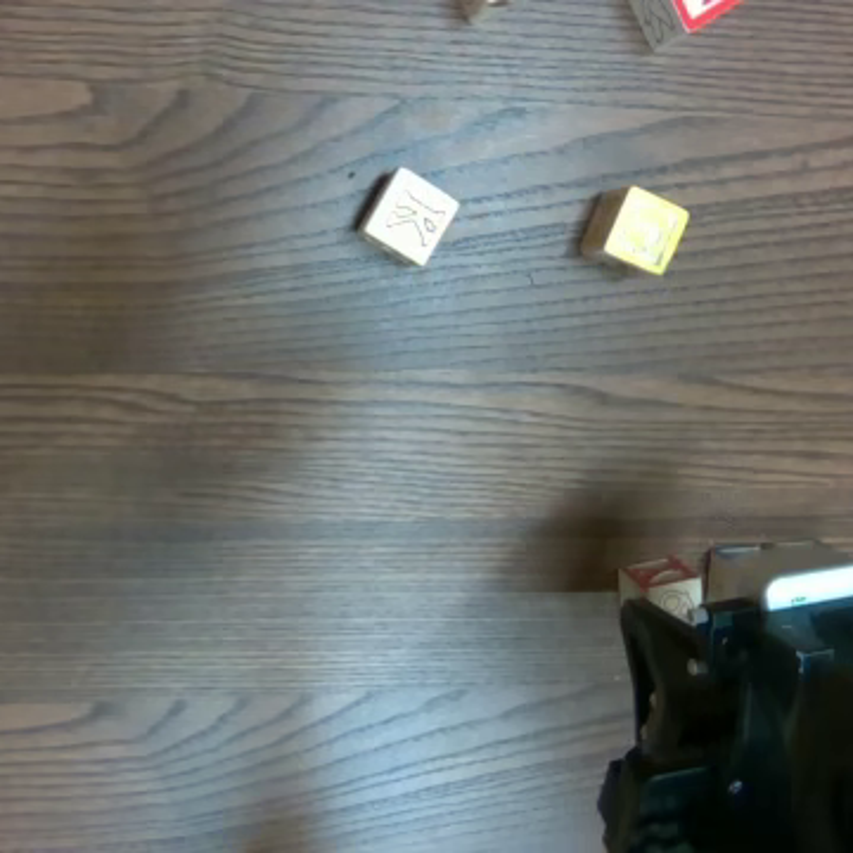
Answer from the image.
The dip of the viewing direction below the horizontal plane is 74°.
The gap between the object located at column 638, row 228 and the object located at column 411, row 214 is 0.06m.
